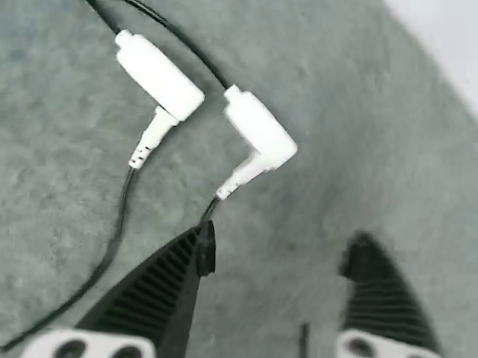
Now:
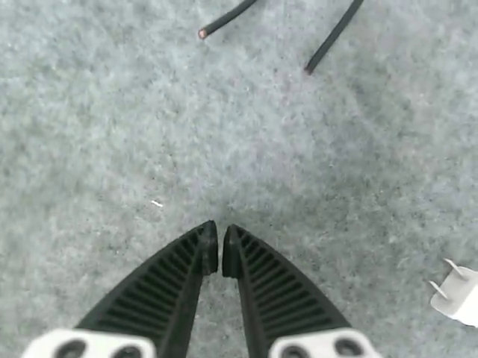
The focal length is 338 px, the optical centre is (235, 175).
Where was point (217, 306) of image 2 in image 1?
out of view
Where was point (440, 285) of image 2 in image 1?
out of view
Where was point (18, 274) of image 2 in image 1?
out of view
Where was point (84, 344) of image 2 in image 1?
on the gripper
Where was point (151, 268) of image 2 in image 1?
on the gripper
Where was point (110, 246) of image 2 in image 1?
out of view
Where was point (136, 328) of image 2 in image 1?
on the gripper
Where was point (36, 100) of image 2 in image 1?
out of view
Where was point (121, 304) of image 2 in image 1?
on the gripper
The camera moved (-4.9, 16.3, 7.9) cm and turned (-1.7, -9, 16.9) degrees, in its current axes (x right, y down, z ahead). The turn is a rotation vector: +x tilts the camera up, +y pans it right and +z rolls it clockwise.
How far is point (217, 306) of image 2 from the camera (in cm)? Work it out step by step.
Match in image 1: out of view, so can't triangulate
Depth by eye: about 14.1 cm
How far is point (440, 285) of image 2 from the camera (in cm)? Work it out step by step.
Match in image 1: out of view, so can't triangulate
Depth by eye: about 15.6 cm
